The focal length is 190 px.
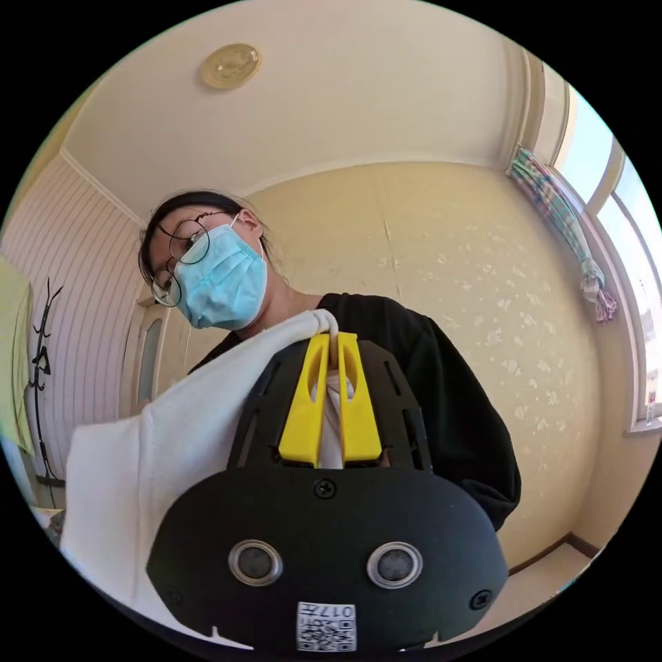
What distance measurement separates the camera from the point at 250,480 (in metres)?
0.047

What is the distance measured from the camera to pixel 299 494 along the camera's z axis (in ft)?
0.147

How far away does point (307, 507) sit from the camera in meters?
0.042

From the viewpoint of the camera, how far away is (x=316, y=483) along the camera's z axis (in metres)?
0.048

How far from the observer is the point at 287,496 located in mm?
44

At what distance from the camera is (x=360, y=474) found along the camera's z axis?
50 mm

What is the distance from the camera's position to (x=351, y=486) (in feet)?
0.154

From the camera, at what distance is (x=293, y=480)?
4.8 cm
